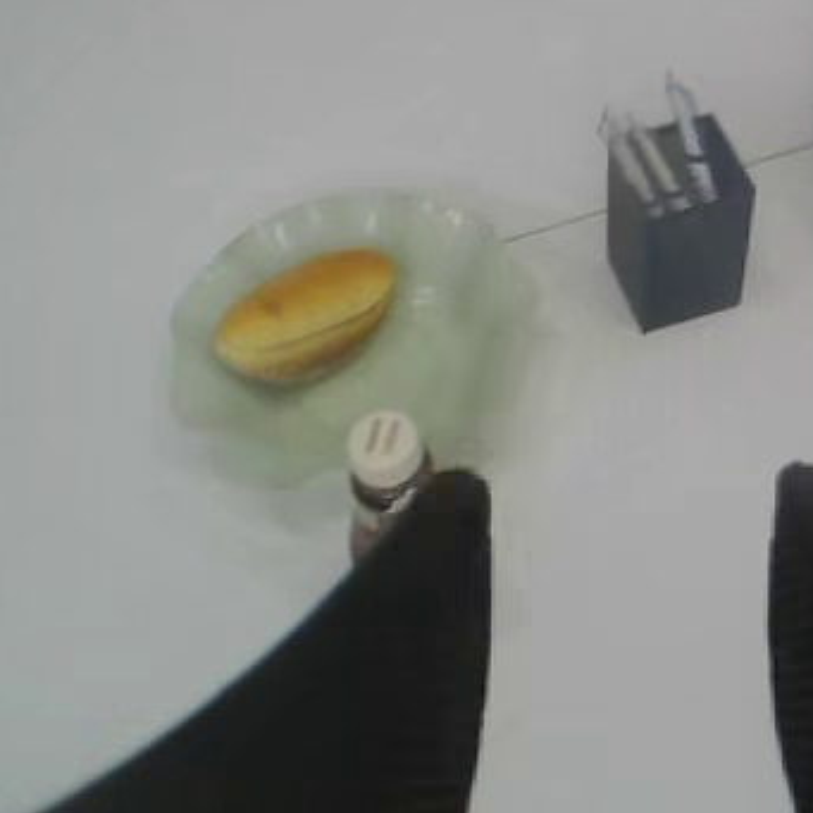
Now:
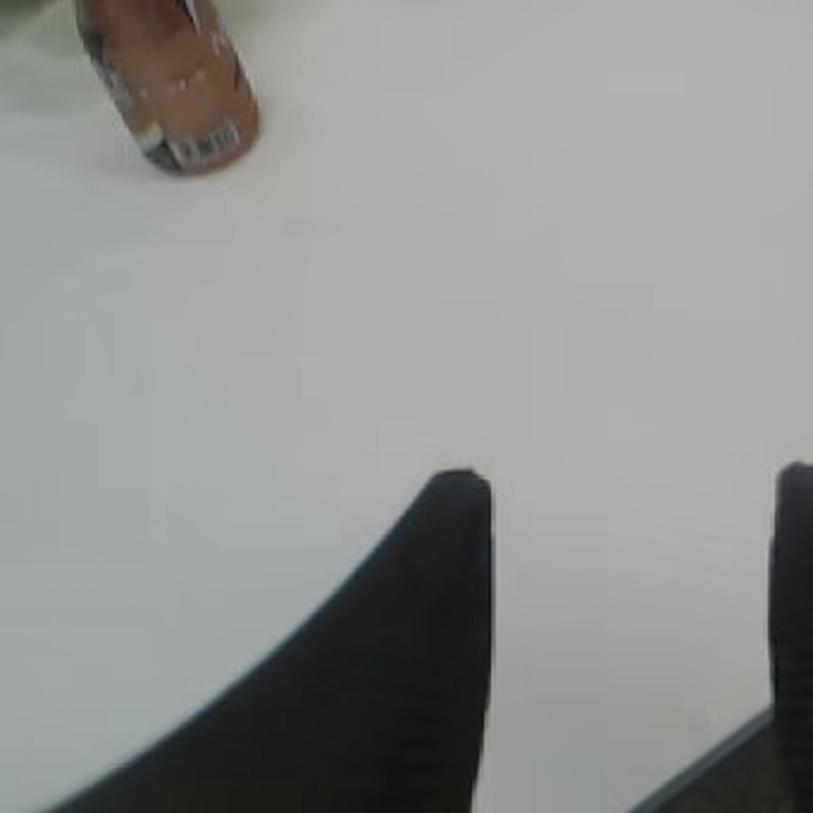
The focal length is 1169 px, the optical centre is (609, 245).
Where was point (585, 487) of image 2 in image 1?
out of view
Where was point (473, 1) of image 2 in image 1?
[680, 480]
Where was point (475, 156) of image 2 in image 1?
[664, 681]
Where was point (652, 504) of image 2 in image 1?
out of view
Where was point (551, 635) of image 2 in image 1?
out of view
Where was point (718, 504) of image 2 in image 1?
out of view
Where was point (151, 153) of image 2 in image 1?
hidden
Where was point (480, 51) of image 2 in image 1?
[680, 546]
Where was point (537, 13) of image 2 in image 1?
[737, 510]
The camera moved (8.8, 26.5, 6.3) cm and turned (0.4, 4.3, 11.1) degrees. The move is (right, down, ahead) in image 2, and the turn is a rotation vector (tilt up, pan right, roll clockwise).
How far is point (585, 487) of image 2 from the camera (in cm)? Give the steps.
In image 1: out of view, so can't triangulate
Depth by eye ≈ 42.8 cm
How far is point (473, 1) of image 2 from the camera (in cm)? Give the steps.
In image 1: (680, 480)
Lens distortion: small
With the camera's turn undone = (680, 480) rotated by (-0.4, -4.3, -11.1) degrees = (637, 478)
Shift in y = 478 − 1 = 477 px
Pixels from centre = 478 − 245 = 233 px
Depth = (focal length × move down − pixels from centre × move ahead) ÷ shift = (1169 × 26.5 − 233 × 6.3) ÷ 477 = (30978.5 − 1467.9) ÷ 477 = 29510.6 ÷ 477 = 61.9 cm
